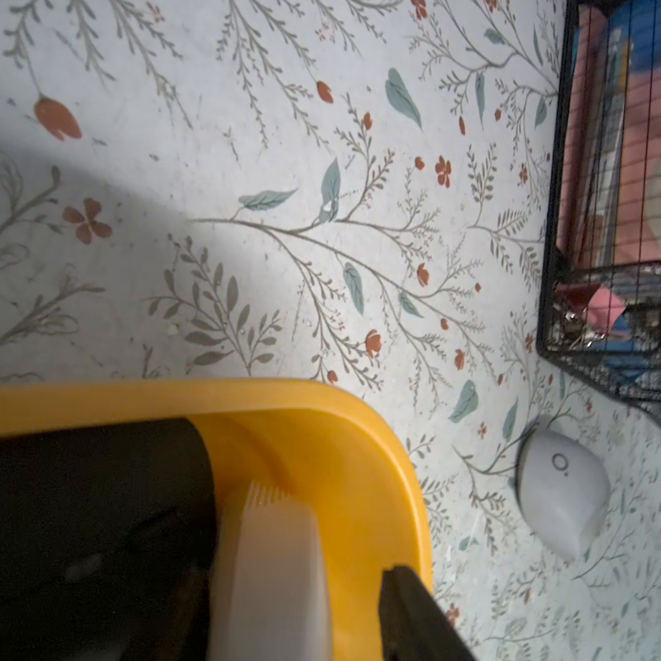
whats the distance gripper tips -> the white mouse at 562,472
Use cm. Answer: 26.0 centimeters
